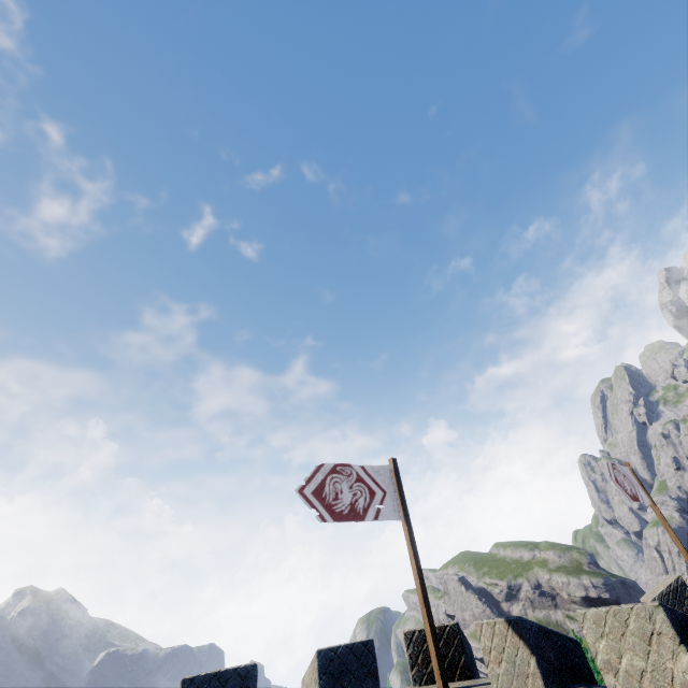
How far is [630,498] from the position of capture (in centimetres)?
1214

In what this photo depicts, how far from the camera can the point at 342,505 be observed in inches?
330

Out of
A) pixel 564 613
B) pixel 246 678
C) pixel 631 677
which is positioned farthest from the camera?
pixel 564 613

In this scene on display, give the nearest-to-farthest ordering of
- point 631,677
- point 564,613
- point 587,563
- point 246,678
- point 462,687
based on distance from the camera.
point 631,677
point 246,678
point 462,687
point 564,613
point 587,563

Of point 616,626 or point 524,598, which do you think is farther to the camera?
point 524,598

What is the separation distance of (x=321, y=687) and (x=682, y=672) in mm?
5944

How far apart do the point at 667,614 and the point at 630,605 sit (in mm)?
422

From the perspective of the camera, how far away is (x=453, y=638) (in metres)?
7.88

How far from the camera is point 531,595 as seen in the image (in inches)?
3095

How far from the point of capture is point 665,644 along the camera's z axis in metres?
4.39

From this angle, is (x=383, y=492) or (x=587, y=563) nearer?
(x=383, y=492)

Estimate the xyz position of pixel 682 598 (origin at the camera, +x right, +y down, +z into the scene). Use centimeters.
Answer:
(1116, 839, 1135)

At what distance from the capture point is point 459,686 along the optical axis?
705 centimetres

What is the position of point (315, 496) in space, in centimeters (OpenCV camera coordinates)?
(-68, 364, 824)

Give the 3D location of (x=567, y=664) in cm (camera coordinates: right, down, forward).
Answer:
(389, 560, 600)

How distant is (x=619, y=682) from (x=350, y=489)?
5.48 m

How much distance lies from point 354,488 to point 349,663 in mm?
3400

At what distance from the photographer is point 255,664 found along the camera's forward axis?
21.8ft

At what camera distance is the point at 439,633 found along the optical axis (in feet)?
26.3

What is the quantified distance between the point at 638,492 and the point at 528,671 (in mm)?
10527

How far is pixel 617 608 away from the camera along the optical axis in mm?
4902

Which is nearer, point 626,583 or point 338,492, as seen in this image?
point 338,492

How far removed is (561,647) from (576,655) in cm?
32
